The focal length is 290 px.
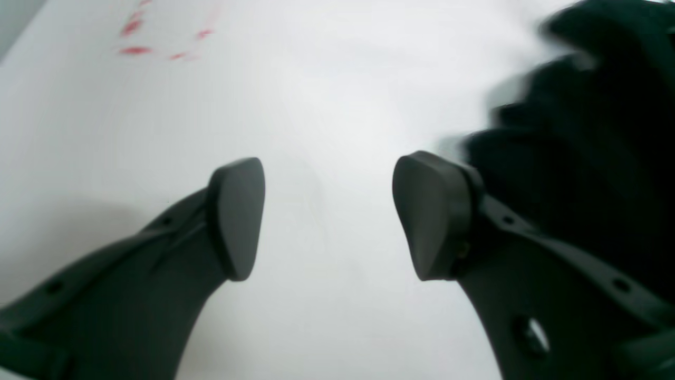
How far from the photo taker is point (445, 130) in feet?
0.80

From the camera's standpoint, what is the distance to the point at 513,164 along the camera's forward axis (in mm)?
207

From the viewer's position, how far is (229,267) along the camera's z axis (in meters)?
0.09

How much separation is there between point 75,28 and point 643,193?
0.53 m

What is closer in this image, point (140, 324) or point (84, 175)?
point (140, 324)

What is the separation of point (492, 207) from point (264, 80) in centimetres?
24.5

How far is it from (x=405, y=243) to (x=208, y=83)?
224 mm

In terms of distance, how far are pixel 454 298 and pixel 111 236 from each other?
0.24 meters

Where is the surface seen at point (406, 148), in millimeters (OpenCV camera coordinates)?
(52, -37, 236)

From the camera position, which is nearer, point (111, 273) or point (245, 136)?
point (111, 273)

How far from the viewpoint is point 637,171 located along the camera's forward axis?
21.3cm

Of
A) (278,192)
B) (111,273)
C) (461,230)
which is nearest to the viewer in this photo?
(111,273)

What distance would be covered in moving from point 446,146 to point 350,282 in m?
0.14

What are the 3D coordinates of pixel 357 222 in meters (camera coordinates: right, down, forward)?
(0.010, 0.022, 0.207)

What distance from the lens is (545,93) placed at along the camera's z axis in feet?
0.82

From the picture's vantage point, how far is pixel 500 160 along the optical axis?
0.21 metres

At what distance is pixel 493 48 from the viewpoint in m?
0.29

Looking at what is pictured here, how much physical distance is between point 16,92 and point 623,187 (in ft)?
1.68

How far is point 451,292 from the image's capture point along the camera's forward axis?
18.6 centimetres

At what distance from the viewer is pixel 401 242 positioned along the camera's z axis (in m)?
0.20

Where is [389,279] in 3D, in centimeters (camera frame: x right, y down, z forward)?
(3.1, 5.8, 19.0)

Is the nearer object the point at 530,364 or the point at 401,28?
the point at 530,364

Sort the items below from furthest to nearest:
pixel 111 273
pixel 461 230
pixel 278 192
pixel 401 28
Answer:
pixel 401 28, pixel 278 192, pixel 461 230, pixel 111 273
